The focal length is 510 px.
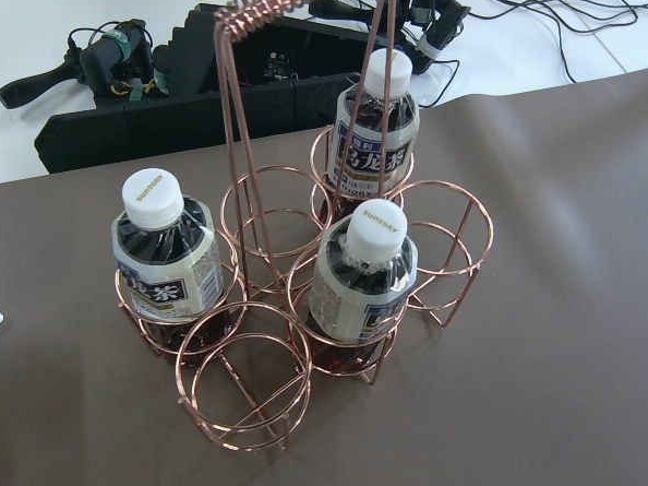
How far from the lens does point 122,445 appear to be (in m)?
0.384

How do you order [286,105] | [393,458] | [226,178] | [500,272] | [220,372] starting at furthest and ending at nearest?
[286,105] > [226,178] > [500,272] > [220,372] > [393,458]

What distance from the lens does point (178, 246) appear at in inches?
11.82

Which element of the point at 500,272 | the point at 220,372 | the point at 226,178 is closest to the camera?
the point at 220,372

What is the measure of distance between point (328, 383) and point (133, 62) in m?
0.463

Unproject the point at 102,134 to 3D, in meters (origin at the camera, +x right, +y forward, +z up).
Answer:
(-0.233, 0.536, 0.114)

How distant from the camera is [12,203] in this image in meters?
0.529

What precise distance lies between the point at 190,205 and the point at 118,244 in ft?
0.155

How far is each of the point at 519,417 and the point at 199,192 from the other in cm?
36.8

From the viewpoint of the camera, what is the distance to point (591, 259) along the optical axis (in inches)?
18.83

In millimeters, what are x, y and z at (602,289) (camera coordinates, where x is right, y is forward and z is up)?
(253, 458, -43)

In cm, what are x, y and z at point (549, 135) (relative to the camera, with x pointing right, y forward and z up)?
(25.9, 58.5, 12.3)

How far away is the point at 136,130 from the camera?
541mm

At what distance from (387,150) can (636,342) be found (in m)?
0.276

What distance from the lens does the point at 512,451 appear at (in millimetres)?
377

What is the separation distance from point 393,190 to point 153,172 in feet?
0.617

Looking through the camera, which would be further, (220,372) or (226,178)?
(226,178)

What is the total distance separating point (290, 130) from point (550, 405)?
0.416 m

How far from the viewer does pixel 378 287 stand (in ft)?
0.966

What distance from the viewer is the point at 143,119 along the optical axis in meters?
0.533

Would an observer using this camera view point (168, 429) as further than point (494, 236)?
No

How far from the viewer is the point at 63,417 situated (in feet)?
1.302

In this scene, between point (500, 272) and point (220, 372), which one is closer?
point (220, 372)
